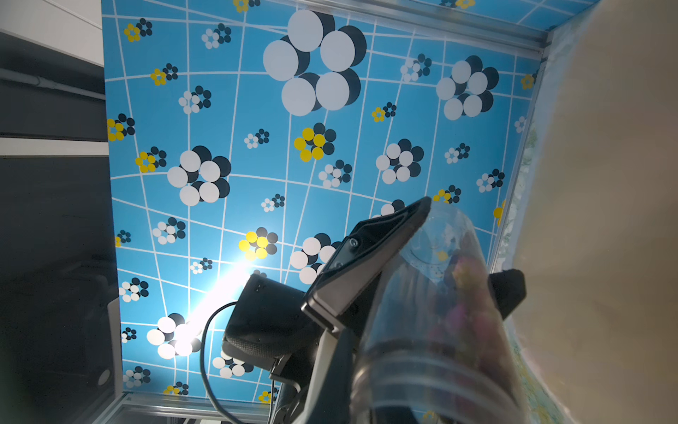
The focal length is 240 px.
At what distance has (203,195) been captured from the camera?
59.6cm

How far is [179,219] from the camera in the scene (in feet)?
2.001

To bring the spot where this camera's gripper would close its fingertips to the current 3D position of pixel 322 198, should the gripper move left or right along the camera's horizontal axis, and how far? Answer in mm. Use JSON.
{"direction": "left", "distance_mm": 75}

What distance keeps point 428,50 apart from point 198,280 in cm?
79.7

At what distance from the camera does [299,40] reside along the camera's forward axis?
52.2cm

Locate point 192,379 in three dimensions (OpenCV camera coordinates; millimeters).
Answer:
(-493, 493, 727)

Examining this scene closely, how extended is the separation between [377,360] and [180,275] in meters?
0.759

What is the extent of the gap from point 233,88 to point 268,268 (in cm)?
42.4

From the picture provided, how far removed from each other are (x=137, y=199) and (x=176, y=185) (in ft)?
0.351

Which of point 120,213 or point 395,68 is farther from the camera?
point 120,213

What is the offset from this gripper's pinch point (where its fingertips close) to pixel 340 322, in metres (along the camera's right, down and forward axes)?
(-0.008, 0.015, 0.051)

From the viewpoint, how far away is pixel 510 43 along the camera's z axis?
533 millimetres

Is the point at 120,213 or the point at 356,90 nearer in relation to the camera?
the point at 356,90

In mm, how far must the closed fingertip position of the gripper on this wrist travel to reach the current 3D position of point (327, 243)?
544

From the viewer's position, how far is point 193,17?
50.6cm

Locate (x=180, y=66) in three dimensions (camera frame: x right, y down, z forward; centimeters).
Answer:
(-38.4, -29.4, 52.7)

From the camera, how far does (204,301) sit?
2.191 ft

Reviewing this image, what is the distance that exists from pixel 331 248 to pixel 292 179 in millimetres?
199

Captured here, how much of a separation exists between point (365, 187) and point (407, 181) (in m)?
0.107

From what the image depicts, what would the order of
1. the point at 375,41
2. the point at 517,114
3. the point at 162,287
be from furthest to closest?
the point at 162,287
the point at 517,114
the point at 375,41

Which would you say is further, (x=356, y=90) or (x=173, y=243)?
(x=173, y=243)

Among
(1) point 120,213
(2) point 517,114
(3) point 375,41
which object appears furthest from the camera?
(1) point 120,213

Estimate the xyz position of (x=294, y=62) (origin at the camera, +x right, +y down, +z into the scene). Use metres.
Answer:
(-0.129, -0.304, 0.530)

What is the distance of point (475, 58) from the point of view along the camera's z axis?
53.9cm

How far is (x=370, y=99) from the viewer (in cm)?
55.1

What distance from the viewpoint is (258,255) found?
0.638m

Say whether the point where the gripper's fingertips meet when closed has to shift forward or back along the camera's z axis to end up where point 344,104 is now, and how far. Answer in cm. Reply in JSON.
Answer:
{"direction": "forward", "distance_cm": 45.7}
